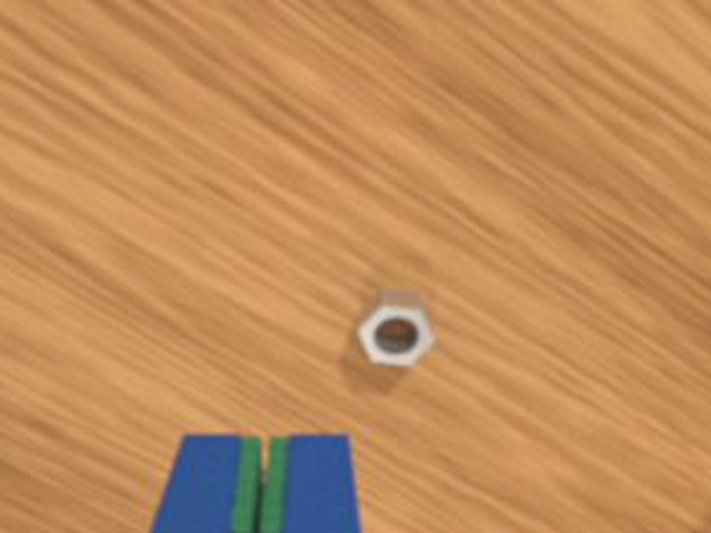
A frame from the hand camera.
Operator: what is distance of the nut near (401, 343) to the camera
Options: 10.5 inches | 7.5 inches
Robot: 7.5 inches
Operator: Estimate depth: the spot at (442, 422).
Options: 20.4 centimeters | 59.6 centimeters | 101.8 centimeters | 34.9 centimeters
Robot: 20.4 centimeters
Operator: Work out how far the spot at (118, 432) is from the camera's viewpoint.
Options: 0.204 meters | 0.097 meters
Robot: 0.204 meters
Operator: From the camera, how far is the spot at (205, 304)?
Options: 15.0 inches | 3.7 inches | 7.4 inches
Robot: 7.4 inches
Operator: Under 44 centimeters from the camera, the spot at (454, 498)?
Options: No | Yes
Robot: Yes
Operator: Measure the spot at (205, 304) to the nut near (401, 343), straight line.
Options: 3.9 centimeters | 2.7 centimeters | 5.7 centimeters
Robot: 3.9 centimeters
